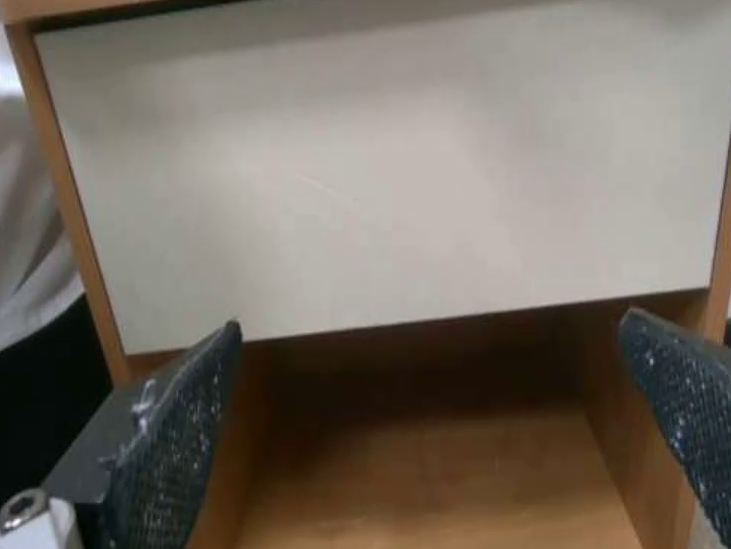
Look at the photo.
depth at the point at (32, 229):
0.347 m
far object the point at (612, 404) vs the point at (226, 172):
The point at (612, 404)
the point at (721, 306) distance from lens:
0.295 m
the point at (637, 177) distance from lens:
0.274 m
depth to the point at (326, 255):
0.299 m
Euclidean the point at (32, 229)–the point at (326, 255):
0.213 m
the point at (612, 404) → the point at (662, 486) length:
0.095 m
the point at (662, 486) depth (from camera):
0.380 m
